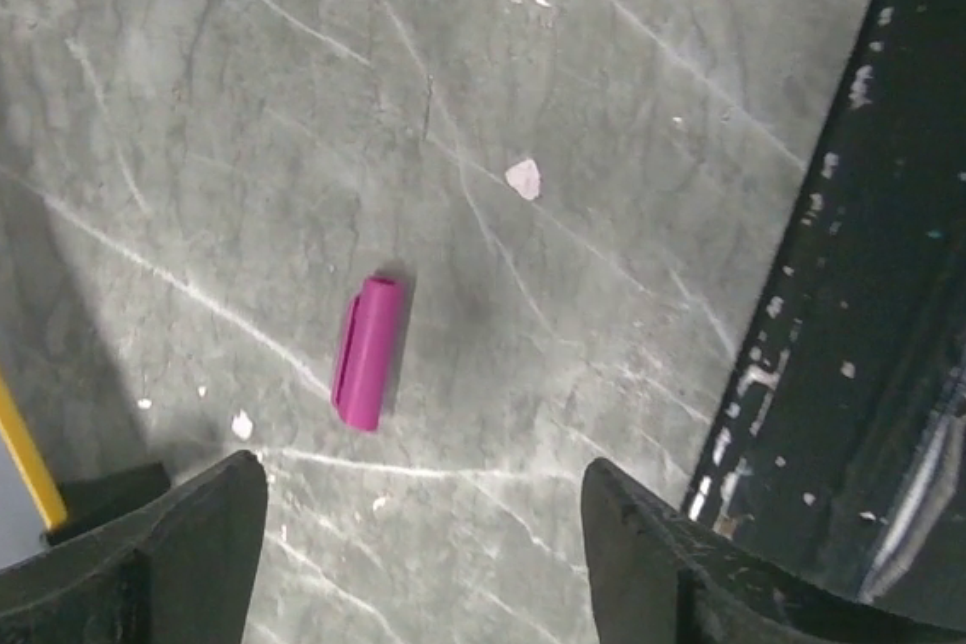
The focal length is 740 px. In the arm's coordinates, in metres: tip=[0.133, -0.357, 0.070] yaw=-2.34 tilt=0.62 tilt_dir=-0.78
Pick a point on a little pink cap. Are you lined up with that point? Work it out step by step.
Little pink cap: pixel (365, 353)
Spot straight below the gripper: (431, 382)
Error right in the picture ≈ -0.018 m
Error up in the picture ≈ 0.009 m
Picture right, in the arm's axes = (cos(yaw), sin(yaw)) = (cos(-2.34), sin(-2.34)) = (-0.696, -0.718)
Picture up, in the arm's axes = (-sin(yaw), cos(yaw)) = (0.718, -0.696)
Move = error right × picture right + error up × picture up = -0.018 × (-0.696, -0.718) + 0.009 × (0.718, -0.696) = (0.019, 0.007) m
Target = tip + move = (0.133, -0.357) + (0.019, 0.007) = (0.152, -0.350) m
Distance to move = √(0.019² + 0.007²) = 0.02025 m
Lined up (within 0.02 m)? 0.02025 ≥ 0.02, so no
